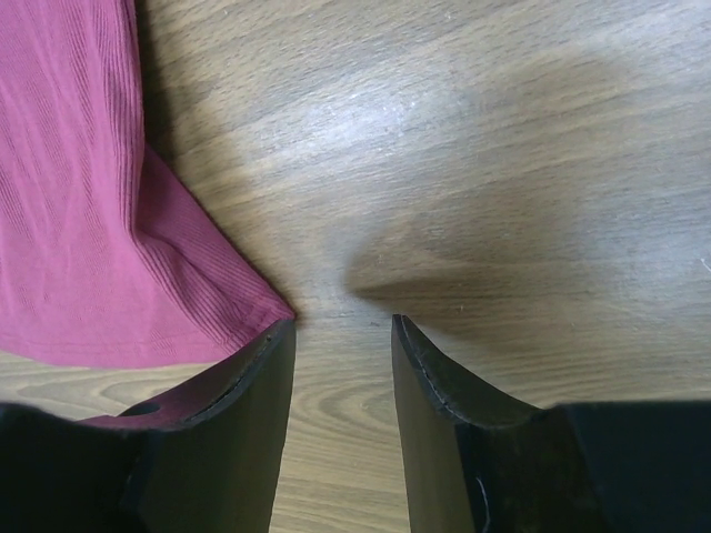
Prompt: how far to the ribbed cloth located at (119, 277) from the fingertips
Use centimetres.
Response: 11.7 centimetres

